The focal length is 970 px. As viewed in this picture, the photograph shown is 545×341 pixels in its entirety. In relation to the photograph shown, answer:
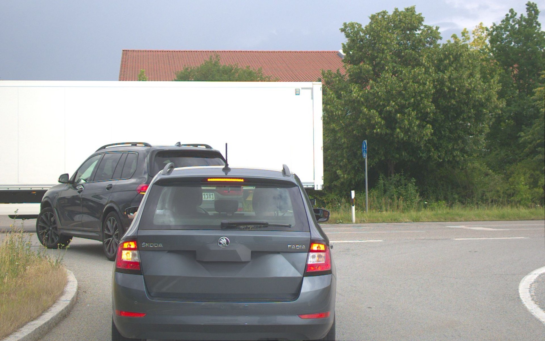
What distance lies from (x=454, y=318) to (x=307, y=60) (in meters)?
55.7

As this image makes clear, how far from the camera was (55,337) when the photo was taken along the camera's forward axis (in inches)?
328

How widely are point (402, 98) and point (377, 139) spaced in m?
1.87

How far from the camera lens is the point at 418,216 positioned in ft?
104

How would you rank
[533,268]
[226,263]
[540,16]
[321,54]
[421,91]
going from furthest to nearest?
[321,54]
[540,16]
[421,91]
[533,268]
[226,263]

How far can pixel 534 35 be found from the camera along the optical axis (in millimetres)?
46081

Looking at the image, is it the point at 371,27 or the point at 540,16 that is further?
the point at 540,16

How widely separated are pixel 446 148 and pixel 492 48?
352 inches

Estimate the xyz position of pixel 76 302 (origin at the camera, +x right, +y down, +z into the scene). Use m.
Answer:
(-1.93, 1.34, 9.70)

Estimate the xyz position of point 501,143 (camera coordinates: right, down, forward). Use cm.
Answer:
(1132, -117, 4761)

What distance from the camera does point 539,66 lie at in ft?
150

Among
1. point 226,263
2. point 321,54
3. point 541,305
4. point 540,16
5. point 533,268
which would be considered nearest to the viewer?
point 226,263

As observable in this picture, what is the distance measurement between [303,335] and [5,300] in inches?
145

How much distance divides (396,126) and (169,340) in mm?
32860

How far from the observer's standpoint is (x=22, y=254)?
1179 centimetres

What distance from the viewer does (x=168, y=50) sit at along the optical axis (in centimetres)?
6713

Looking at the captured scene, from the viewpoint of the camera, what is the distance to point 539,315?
991 cm

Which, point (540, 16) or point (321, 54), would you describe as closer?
point (540, 16)

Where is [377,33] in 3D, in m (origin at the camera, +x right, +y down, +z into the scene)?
(4.34, -5.35, 39.38)

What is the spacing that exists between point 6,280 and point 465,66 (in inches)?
1201

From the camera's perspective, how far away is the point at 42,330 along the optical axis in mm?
8119

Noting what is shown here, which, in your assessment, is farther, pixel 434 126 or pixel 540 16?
pixel 540 16

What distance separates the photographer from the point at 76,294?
10208mm
